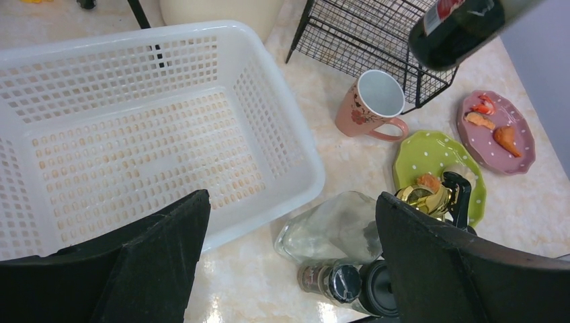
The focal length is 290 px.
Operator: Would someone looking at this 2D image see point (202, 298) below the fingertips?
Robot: Yes.
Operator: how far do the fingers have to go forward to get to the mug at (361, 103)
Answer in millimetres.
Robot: The mug at (361, 103) is 251 millimetres ahead.
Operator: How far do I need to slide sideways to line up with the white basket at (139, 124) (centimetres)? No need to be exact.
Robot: 21 centimetres left.
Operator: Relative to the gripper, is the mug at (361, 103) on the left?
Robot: no
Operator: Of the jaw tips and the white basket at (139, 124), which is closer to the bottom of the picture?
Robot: The jaw tips are nearer the bottom of the picture than the white basket at (139, 124).
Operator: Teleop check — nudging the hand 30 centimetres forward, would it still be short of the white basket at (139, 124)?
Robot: no
